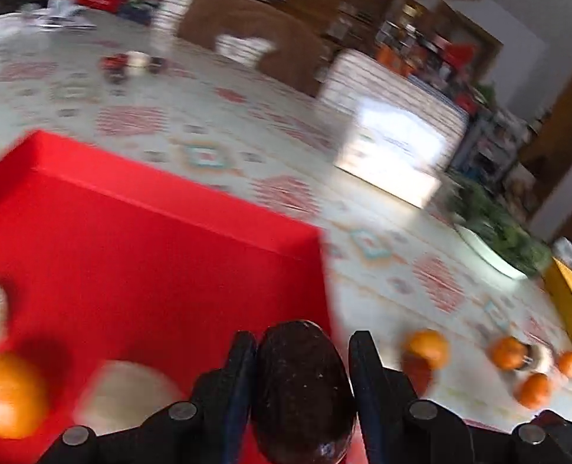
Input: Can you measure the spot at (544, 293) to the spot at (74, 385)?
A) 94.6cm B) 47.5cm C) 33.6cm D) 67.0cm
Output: D
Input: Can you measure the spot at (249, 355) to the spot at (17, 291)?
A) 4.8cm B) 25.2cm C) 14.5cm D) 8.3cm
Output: C
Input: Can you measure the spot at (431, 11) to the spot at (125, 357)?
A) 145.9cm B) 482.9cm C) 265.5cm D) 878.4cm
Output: B
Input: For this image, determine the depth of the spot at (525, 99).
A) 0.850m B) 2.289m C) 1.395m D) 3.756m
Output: D
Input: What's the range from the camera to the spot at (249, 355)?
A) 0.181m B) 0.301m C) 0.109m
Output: C
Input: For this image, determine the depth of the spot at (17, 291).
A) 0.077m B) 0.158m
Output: B
